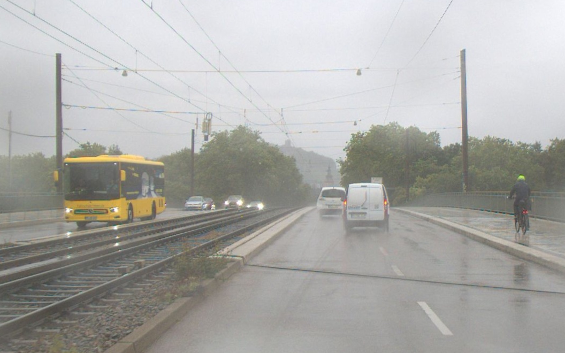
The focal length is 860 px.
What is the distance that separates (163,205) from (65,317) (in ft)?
127

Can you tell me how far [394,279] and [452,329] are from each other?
5994 mm

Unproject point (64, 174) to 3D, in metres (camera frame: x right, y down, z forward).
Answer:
(-9.89, -0.06, 40.42)

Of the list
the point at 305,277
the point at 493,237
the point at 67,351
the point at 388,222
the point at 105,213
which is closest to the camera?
the point at 67,351

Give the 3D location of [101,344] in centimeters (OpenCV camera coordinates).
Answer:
(-175, 156, 855)

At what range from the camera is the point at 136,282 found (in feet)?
48.1

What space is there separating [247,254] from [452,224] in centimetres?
1825

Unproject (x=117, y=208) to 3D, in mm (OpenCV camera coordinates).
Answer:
(-7529, 1427, 40569)

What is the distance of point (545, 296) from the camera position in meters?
13.2

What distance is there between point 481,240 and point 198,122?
41.6 meters

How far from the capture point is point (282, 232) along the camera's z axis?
30627 mm

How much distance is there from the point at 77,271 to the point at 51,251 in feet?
23.6

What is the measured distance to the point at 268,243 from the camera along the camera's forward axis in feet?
81.8

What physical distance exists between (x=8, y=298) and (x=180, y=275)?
2759 millimetres

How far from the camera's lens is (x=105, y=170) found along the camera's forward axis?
40.9 metres

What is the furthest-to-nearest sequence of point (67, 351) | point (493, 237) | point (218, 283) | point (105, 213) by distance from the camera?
point (105, 213) > point (493, 237) > point (218, 283) > point (67, 351)

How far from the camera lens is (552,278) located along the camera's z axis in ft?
52.7

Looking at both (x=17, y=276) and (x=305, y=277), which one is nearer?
(x=17, y=276)

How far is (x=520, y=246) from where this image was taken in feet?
73.5

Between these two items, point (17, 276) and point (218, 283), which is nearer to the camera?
point (218, 283)

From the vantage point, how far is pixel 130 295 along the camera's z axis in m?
13.5

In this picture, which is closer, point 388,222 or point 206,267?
point 206,267

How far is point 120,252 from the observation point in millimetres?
21977
